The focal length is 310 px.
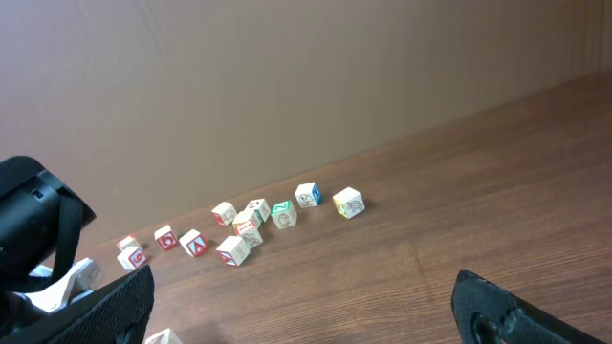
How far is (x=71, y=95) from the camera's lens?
0.576m

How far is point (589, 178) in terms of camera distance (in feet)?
1.150

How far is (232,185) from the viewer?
26.11 inches

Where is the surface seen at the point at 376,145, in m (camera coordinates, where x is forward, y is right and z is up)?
(0.629, 0.148, 0.051)

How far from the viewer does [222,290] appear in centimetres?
41.0

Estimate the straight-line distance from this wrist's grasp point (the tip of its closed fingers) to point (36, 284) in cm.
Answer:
22.7

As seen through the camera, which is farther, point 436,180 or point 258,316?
point 436,180

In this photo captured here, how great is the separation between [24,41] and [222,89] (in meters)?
0.347

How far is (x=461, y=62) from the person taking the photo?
1.845ft

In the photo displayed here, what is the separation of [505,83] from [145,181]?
0.743 meters

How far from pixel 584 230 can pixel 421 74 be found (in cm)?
36.7

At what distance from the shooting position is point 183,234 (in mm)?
600

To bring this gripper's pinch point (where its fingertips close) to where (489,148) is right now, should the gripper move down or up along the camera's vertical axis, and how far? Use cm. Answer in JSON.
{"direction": "up", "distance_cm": 7.0}

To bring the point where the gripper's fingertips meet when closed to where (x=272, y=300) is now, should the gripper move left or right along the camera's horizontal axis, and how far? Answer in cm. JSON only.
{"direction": "left", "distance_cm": 3.6}

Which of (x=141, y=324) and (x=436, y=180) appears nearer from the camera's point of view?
(x=141, y=324)

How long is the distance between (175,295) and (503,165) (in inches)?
19.43

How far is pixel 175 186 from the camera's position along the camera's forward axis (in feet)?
2.173

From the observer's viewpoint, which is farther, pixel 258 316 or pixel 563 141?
pixel 563 141

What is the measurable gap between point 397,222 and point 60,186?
1.157 ft

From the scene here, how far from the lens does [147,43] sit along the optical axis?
540mm

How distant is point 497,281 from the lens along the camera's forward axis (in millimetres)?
281

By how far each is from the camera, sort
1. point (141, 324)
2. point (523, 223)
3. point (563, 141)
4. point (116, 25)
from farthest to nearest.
point (116, 25), point (563, 141), point (523, 223), point (141, 324)

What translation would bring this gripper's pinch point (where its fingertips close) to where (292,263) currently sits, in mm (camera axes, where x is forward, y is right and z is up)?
(313, -14, -86)

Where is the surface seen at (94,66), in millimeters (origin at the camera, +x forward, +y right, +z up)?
(555, -378, 189)

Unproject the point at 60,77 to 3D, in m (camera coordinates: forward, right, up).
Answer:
(0.564, -0.445, 0.171)

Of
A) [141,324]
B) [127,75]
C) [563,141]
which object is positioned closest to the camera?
[141,324]

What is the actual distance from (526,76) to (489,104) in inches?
3.07
